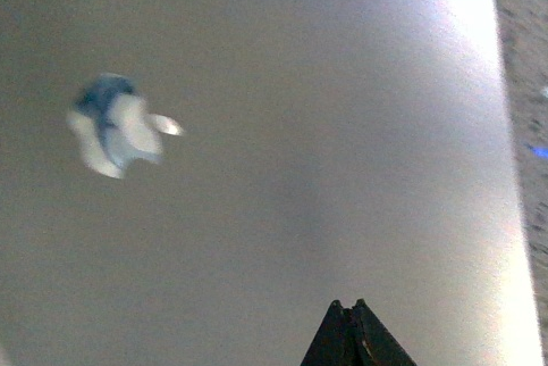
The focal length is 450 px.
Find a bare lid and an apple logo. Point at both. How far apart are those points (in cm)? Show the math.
Bare lid: pixel (279, 204), depth ≈ 13.5 cm
Apple logo: pixel (115, 127), depth ≈ 14.4 cm
Offset in the image plane ≈ 5.8 cm
Depth offset = 14.4 - 13.5 = 0.9 cm
Straight-line distance = √(offset in the image plane² + depth offset²) = √(5.8² + 0.9²) = 5.9 cm
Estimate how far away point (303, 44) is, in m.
0.117
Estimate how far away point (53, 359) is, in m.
0.195
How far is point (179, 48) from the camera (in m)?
0.128
